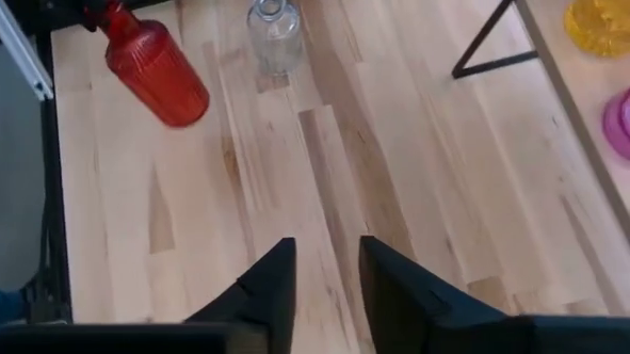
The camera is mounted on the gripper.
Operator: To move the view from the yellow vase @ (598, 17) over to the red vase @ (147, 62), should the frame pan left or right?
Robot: Left.
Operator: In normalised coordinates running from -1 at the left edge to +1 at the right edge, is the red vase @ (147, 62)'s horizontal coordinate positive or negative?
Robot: Negative.
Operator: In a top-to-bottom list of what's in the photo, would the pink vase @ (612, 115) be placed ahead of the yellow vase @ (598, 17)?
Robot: No.
